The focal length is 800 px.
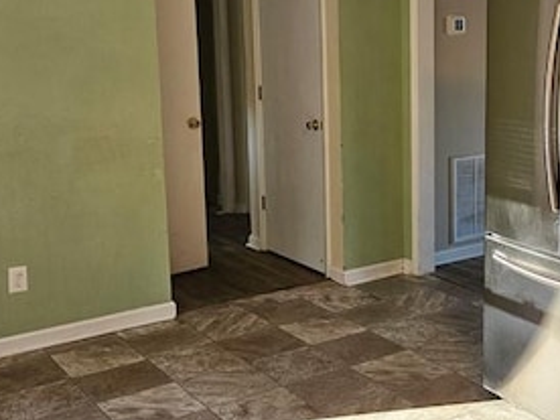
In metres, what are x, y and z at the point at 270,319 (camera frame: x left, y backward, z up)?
(0.03, -4.29, -0.56)

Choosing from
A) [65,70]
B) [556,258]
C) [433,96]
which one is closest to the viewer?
[556,258]

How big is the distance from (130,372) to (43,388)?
346 mm

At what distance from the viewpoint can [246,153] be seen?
20.7 feet

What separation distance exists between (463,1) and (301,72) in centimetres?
109

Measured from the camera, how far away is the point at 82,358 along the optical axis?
13.0 feet

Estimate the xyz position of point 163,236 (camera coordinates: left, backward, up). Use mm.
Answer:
(580, -4333, -125)

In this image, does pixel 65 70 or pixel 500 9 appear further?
pixel 65 70

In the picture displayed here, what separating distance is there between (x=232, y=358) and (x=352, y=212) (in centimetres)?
125

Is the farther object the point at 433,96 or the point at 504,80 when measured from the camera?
the point at 433,96

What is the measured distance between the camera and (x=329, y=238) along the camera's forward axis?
190 inches

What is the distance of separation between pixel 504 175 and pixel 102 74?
6.70 feet

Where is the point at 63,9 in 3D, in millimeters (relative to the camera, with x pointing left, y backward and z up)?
(978, -3853, 933)

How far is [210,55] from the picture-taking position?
6409 mm

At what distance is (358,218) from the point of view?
473cm

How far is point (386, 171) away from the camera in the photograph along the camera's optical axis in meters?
4.77

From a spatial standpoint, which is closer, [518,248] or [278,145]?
[518,248]

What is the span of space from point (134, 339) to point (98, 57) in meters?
1.37

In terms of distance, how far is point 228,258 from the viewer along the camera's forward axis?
5417 mm

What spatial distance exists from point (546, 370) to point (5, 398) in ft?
7.17

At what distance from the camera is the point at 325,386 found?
3485 mm

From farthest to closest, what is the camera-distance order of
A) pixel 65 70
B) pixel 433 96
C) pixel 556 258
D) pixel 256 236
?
1. pixel 256 236
2. pixel 433 96
3. pixel 65 70
4. pixel 556 258

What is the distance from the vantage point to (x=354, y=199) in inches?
185
